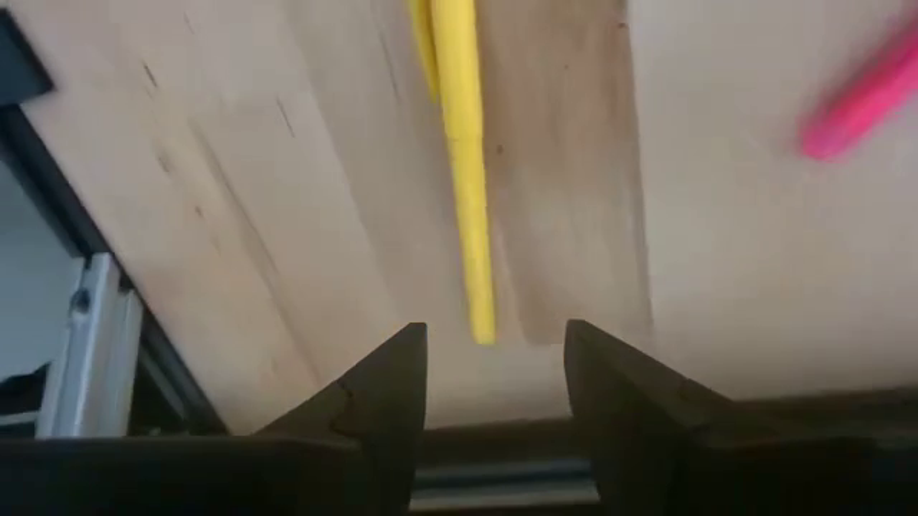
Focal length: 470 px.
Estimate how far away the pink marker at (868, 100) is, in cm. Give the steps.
True size ≈ 1.2 cm
Opposite edges: (853, 83), (884, 117)
Size in the image = sqrt((884 - 853)^2 + (117 - 83)^2) = 46 px
Depth = focal length * true size / size in the image = 470 * 1.2 / 46 = 12.3 cm
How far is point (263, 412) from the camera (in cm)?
21.7
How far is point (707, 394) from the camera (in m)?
0.069
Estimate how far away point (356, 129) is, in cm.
14.8
